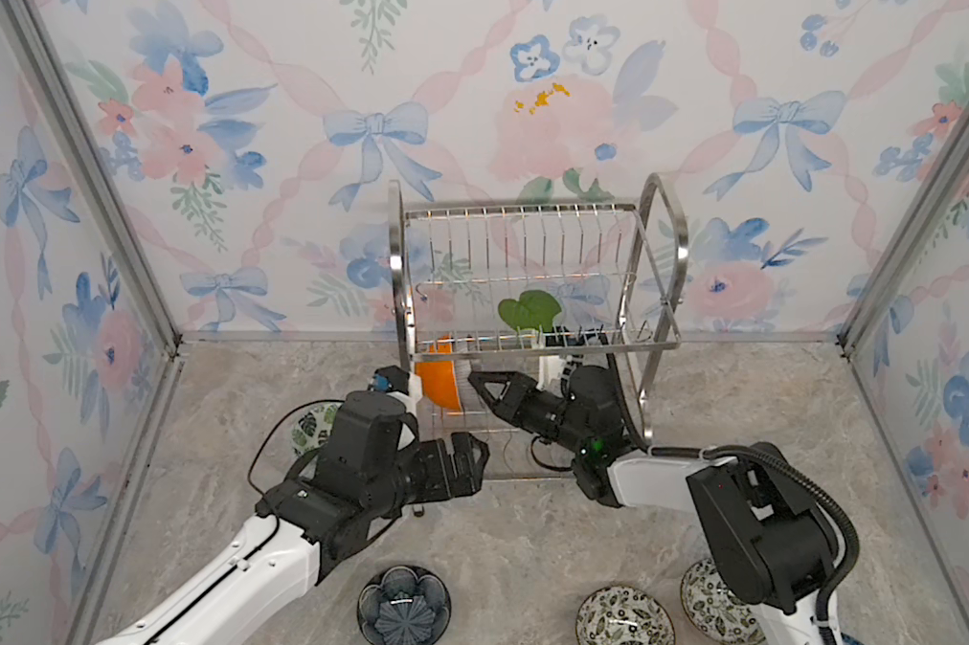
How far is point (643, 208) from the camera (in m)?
0.909
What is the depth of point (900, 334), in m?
1.154
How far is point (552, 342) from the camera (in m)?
0.970
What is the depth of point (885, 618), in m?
0.918
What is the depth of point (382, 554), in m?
0.969
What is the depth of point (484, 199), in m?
1.068
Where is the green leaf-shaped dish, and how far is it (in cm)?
(531, 310), 87.7 cm
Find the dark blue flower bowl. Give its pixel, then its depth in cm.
(403, 610), 90.7 cm
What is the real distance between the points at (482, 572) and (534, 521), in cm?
11.0
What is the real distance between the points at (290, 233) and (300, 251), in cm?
3.6
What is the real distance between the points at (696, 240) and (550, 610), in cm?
62.0
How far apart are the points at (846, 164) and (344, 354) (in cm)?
81.7
